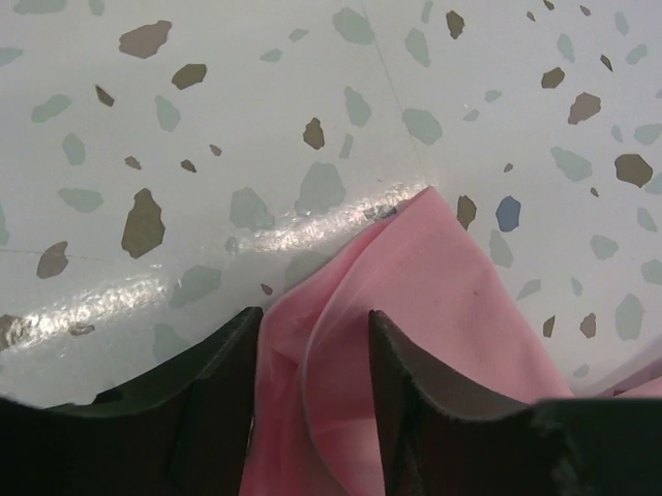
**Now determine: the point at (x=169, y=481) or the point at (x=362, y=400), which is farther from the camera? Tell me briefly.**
the point at (x=362, y=400)

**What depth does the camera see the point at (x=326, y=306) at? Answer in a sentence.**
The point at (x=326, y=306) sits about 0.148 meters away.

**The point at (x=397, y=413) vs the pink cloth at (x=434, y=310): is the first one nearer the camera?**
Yes.

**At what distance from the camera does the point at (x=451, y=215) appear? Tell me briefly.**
Around 0.164 meters.

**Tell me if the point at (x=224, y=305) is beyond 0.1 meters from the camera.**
Yes.

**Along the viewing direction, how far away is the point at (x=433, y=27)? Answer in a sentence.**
That's 0.173 meters.

